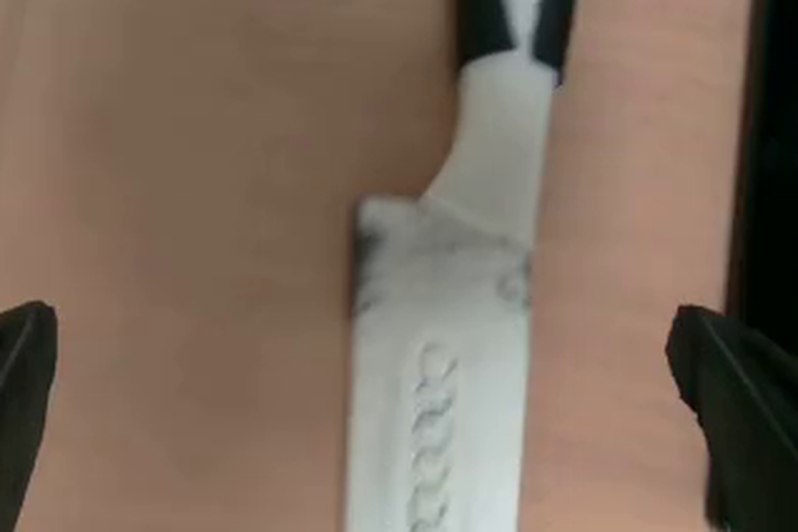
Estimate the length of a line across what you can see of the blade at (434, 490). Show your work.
Real size ≈ 4.5 cm
Opposite edges: (346, 486), (517, 494)
Size in pixels = √((517 - 346)² + (494 - 486)²) = 171 px
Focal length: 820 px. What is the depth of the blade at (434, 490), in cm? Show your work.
Distance from the camera = focal length × real size / size in pixels = 820 × 4.5 / 171 = 21.6 cm
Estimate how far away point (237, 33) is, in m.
0.23
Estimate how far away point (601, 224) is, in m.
0.23
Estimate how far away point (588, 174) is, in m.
0.23
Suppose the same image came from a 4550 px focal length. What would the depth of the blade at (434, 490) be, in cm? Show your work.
Distance from the camera = focal length × real size / size in pixels = 4550 × 4.5 / 171 = 119.7 cm
